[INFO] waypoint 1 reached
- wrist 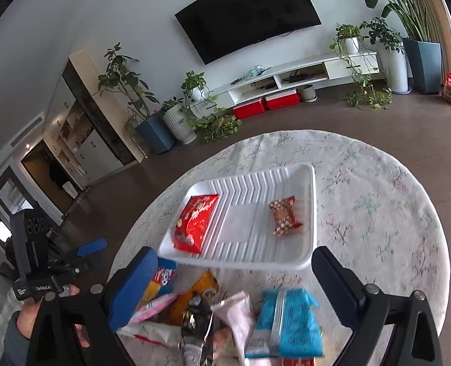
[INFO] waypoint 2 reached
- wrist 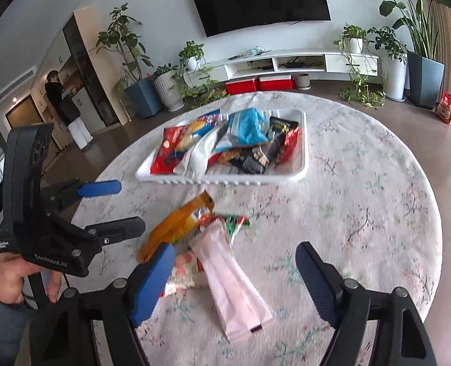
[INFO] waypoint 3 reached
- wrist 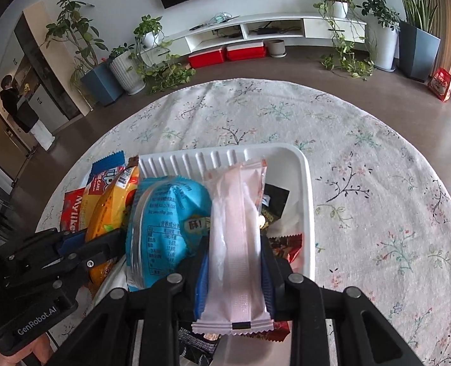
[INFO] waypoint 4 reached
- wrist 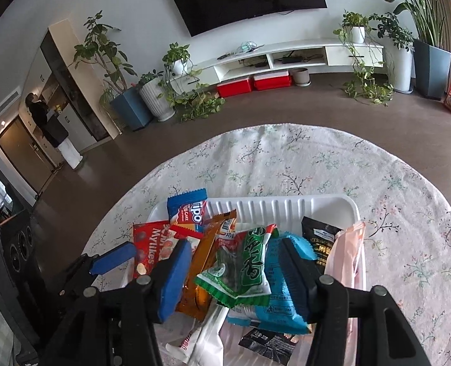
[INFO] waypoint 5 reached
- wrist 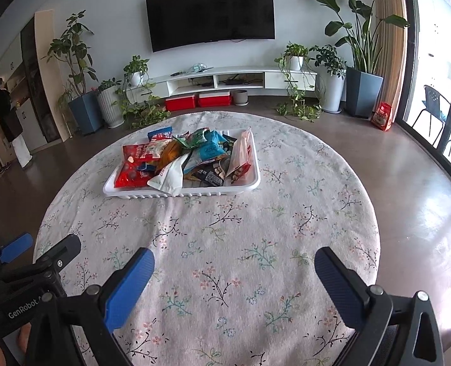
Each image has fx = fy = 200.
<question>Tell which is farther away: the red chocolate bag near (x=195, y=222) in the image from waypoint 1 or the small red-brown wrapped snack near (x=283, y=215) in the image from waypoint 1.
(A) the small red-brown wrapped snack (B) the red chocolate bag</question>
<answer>B</answer>
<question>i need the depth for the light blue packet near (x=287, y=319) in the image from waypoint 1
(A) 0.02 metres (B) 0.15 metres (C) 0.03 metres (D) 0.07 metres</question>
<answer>B</answer>
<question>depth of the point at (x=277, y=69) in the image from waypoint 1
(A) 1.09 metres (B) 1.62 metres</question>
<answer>B</answer>
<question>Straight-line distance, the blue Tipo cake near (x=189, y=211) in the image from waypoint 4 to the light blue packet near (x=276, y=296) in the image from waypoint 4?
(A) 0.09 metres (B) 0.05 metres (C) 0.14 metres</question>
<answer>C</answer>
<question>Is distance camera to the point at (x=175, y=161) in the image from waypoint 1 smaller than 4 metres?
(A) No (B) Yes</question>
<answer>B</answer>
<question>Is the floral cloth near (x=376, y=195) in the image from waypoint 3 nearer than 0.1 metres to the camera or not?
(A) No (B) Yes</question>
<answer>A</answer>
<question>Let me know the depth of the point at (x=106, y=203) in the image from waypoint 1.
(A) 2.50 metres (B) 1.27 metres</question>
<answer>A</answer>
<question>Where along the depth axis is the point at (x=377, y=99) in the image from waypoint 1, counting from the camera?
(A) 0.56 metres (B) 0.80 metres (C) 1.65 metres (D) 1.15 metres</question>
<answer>D</answer>
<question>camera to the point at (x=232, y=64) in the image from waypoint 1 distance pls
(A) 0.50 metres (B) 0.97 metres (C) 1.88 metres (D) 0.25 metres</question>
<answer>C</answer>
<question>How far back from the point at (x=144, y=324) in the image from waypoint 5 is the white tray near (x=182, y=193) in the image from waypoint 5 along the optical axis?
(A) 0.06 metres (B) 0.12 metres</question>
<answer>B</answer>
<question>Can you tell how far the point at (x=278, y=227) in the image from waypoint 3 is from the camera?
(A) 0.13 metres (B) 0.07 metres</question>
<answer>A</answer>
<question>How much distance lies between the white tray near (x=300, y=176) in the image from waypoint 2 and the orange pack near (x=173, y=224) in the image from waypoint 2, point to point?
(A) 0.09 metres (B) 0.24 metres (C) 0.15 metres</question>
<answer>C</answer>
